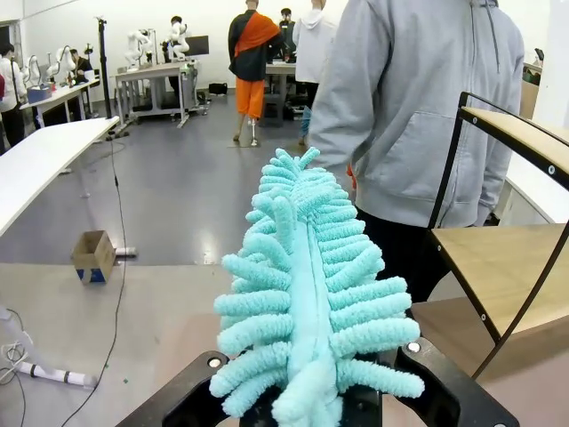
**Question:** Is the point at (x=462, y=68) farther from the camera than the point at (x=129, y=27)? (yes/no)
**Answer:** no

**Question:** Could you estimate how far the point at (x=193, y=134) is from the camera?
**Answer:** ~4.0 metres

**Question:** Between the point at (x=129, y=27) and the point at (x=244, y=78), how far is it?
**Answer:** ~3.1 metres

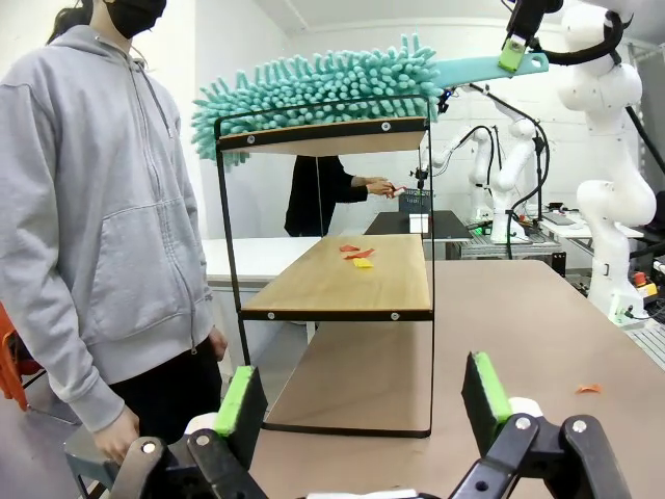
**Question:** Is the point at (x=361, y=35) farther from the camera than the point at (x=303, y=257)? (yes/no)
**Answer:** yes

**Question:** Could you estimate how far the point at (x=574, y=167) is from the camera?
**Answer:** ~3.3 metres

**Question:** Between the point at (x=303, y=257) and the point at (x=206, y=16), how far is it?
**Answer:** ~2.1 metres

